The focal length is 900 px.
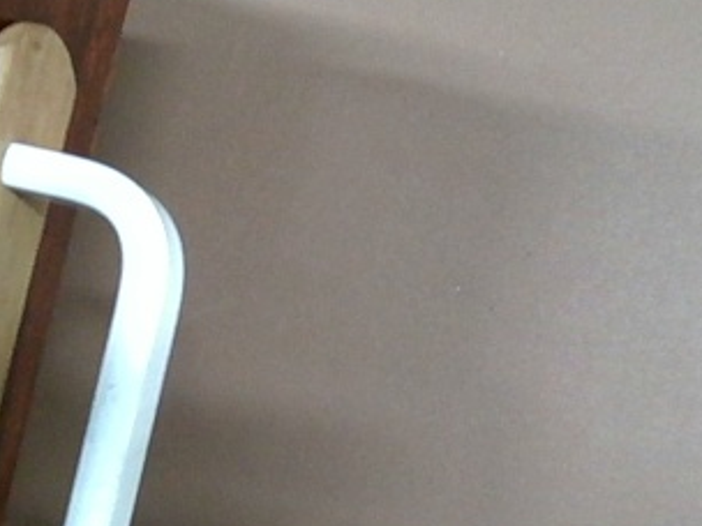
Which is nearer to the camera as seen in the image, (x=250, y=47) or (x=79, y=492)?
(x=79, y=492)

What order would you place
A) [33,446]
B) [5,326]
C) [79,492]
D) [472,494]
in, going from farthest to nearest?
[33,446] > [472,494] > [5,326] > [79,492]

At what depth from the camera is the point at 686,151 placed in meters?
0.280

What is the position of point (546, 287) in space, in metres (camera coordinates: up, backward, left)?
(-0.008, -0.280, -0.061)

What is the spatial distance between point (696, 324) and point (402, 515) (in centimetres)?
10.8

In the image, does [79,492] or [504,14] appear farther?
[504,14]

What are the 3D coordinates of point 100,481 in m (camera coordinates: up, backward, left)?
(-0.035, -0.140, 0.040)

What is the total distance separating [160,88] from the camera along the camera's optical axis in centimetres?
30.6

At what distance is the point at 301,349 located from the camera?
288 millimetres

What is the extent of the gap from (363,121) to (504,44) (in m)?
0.051

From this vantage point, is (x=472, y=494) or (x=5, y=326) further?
(x=472, y=494)

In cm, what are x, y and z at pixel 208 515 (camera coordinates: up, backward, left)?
(-8.2, -28.5, 4.6)

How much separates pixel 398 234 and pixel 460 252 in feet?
0.068

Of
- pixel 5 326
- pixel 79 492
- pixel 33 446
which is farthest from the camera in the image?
pixel 33 446

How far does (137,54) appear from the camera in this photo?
0.309 m

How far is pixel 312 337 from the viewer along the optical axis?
288mm

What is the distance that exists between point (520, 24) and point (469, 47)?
0.018 metres

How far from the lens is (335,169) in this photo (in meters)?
0.294

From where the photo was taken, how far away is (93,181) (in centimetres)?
14.8

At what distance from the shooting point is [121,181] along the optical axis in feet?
0.482

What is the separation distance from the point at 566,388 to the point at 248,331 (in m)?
0.103

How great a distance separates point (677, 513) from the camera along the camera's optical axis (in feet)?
0.871

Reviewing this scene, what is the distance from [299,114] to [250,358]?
3.23 inches
